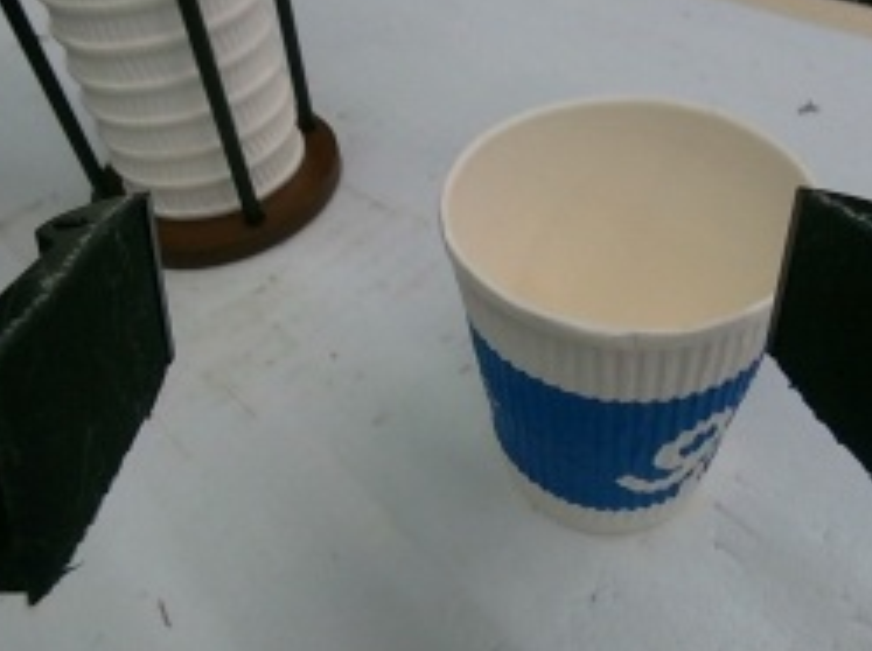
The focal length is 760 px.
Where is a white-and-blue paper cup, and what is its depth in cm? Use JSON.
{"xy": [618, 197], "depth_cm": 19.2}
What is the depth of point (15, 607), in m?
0.20
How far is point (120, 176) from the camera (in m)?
0.30
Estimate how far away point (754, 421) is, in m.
0.22
